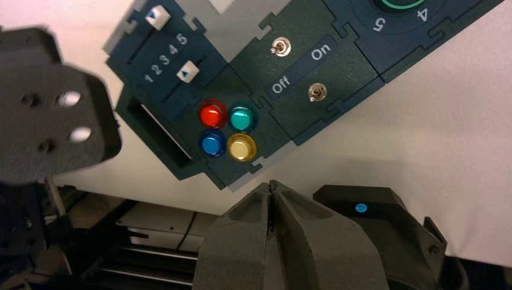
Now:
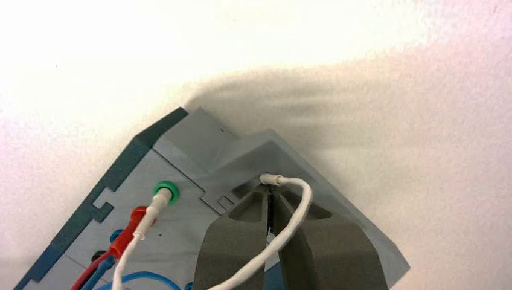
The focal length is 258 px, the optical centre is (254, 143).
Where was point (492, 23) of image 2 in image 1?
out of view
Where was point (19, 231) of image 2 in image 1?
out of view
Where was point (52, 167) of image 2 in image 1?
out of view
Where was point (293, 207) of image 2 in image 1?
on the gripper
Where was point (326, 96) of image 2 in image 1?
out of view
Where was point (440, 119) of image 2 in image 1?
out of view
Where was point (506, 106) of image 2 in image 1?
out of view
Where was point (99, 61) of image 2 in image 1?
out of view
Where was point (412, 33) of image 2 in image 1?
out of view
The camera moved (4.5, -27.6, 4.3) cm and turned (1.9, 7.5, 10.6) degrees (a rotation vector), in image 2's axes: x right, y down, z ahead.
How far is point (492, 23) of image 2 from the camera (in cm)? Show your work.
Match in image 1: out of view, so can't triangulate
Depth by eye ≈ 17.1 cm
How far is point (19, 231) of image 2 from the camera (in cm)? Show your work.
Match in image 1: out of view, so can't triangulate
Depth by eye ≈ 25.8 cm
